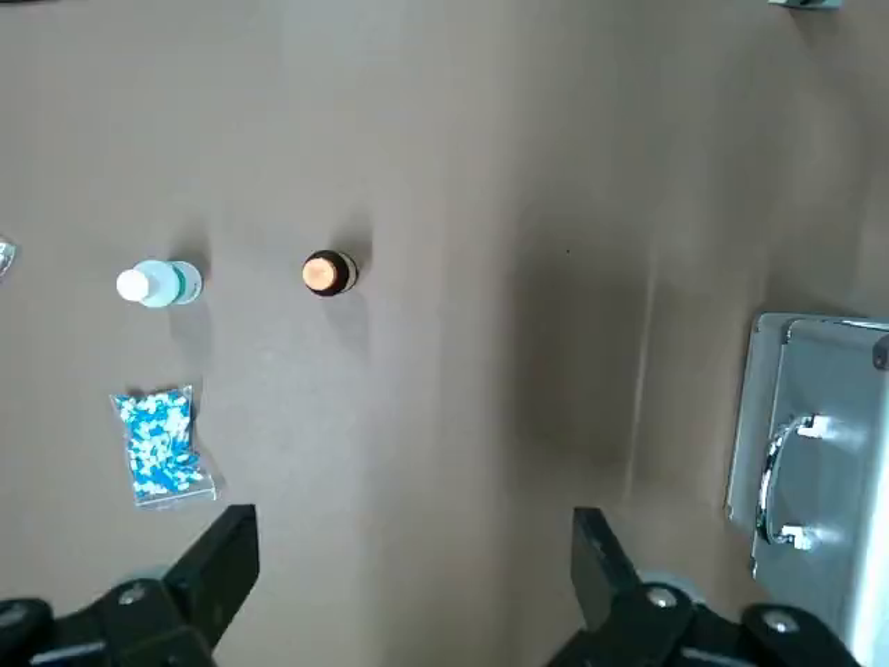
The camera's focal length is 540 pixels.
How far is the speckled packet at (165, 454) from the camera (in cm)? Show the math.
Actual size ≈ 13.2 cm
Endpoints: (152, 393), (177, 503)
Apparent size = √((177 - 152)² + (503 - 393)²) = 113 px
Distance = focal length × actual size / apparent size = 540 × 13.2 / 113 = 63.1 cm
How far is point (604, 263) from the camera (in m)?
0.596
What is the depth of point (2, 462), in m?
0.608
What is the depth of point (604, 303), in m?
0.601
